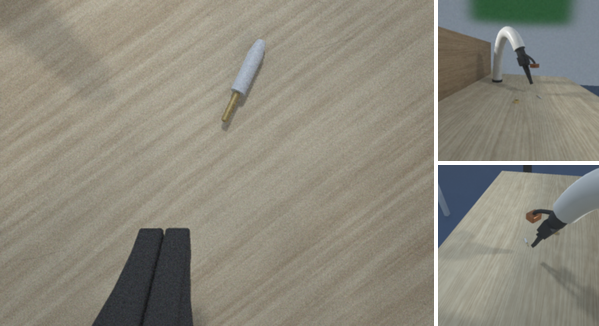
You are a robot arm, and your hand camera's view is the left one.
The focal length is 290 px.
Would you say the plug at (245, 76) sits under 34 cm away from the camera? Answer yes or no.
yes
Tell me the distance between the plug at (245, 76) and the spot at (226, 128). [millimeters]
30 mm
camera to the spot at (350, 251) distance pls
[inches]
6.3 in
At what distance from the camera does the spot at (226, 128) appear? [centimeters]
16.4 cm
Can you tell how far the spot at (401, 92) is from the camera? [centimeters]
16.3 cm
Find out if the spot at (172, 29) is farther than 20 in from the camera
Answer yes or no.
no
